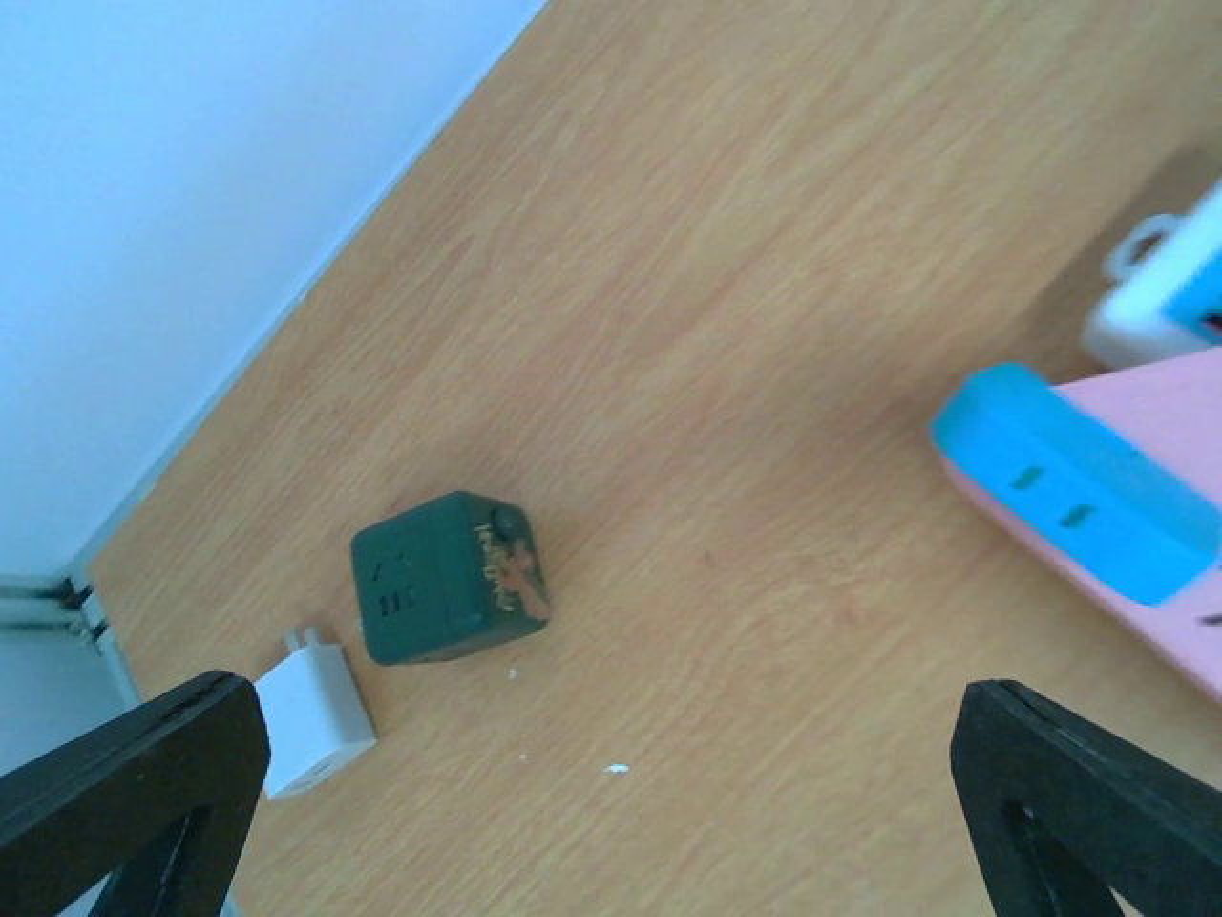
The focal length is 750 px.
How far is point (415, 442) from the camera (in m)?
0.373
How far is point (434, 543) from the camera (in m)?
0.287
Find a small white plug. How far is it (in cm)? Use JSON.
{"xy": [316, 723], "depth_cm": 32.9}
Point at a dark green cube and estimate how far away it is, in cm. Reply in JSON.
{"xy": [451, 574], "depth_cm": 28.1}
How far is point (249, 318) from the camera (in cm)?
42.9
